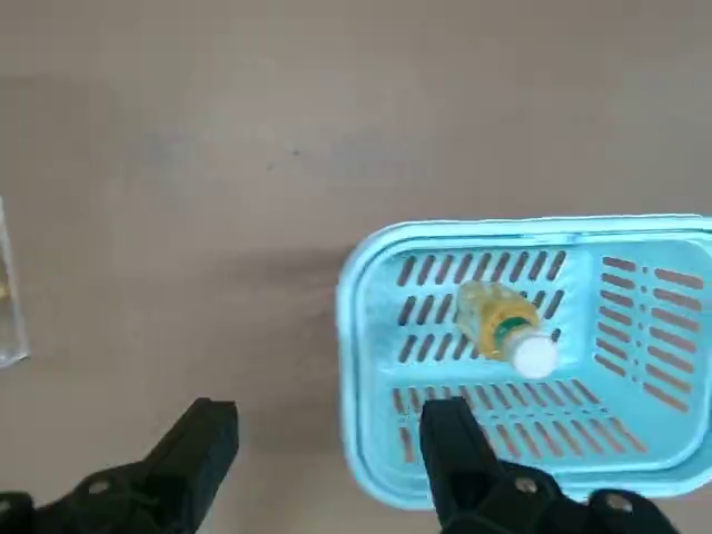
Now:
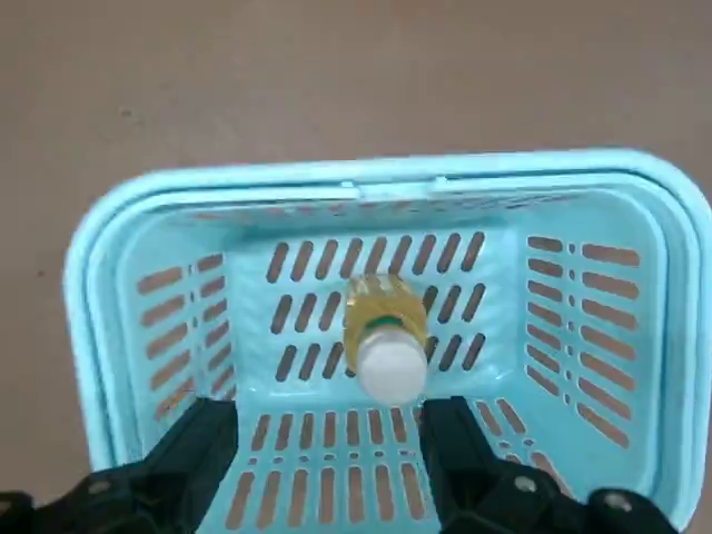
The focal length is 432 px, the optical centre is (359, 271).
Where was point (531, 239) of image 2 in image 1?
[605, 259]
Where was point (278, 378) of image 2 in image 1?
[401, 360]
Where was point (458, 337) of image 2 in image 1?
hidden
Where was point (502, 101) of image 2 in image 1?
[586, 150]
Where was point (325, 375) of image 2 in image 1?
[436, 358]
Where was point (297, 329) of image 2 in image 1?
[418, 323]
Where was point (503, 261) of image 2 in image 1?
[579, 274]
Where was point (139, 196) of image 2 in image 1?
[393, 242]
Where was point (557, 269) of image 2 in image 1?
[630, 284]
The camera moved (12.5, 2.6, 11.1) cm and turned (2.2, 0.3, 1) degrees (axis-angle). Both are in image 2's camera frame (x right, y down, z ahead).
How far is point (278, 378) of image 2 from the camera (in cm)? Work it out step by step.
Same point in image 1: (401, 360)
Lens distortion: small
With the camera's turn undone = (401, 360) rotated by (-2.2, -0.3, -1) degrees = (401, 377)
Parallax in x = 401 - 278 = 123 px
Pixels from centre = 401 - 359 = 42 px
Depth = (focal length * move right - pixels from centre * move ahead) / parallax = (432 * 12.5 - 42 * 11.1) / 123 = (5400 - 466.2) / 123 = 4933.8 / 123 = 40.1 cm
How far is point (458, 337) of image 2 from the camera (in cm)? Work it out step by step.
Same point in image 1: hidden, so can't triangulate
Depth by eye ~ 40.2 cm
